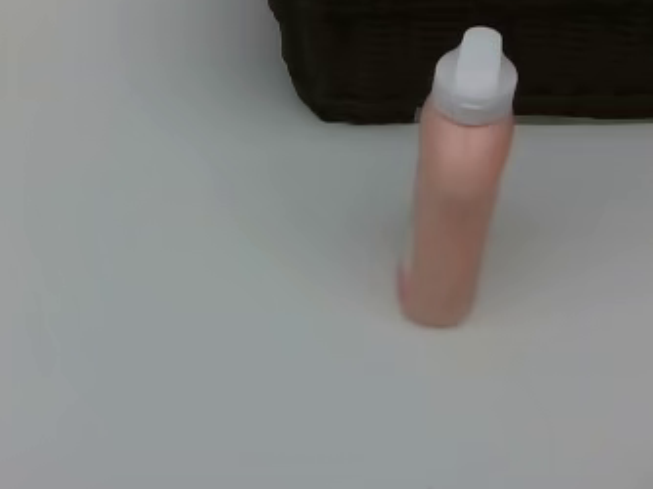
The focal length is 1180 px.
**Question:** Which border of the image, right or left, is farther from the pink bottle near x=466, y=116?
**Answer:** Left.

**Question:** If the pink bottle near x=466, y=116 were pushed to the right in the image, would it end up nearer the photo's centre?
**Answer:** No.

